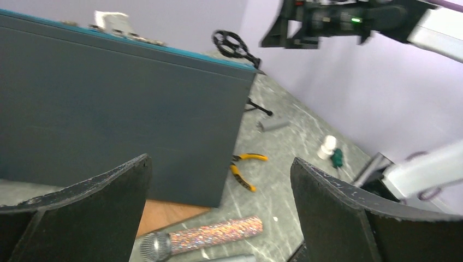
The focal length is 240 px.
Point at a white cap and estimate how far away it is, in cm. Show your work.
Location: (325, 152)
Edge pixels: (322, 158), (333, 136)
Apparent span = √((333 - 322)² + (158 - 136)²) = 25 px
Actual span ≈ 7.1 cm
Depth = focal length · actual span / apparent span = 240 · 7.1 / 25 = 68.2 cm
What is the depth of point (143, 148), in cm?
42.8
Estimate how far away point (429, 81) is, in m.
0.61
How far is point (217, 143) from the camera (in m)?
0.44
